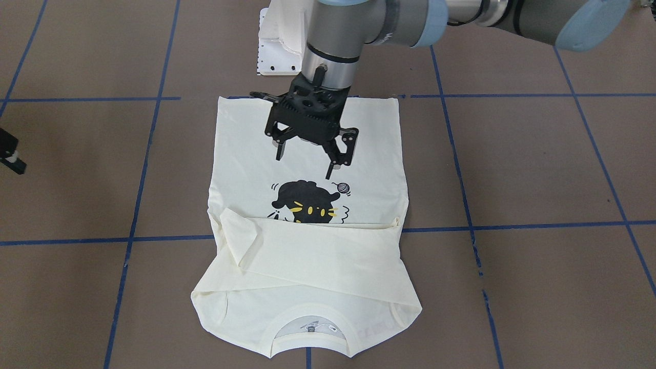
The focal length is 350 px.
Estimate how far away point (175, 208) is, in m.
0.847
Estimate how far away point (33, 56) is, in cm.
101.6
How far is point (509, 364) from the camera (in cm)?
73.7
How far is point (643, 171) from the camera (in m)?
0.955
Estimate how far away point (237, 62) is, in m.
1.040
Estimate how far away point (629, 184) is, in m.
0.927
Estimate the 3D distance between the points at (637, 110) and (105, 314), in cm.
148.8
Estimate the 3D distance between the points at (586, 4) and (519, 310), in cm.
60.8
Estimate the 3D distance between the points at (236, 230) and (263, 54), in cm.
54.8
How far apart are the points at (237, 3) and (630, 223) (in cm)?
127.7
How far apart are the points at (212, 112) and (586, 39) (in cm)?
84.3
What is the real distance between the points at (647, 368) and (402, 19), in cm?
88.7
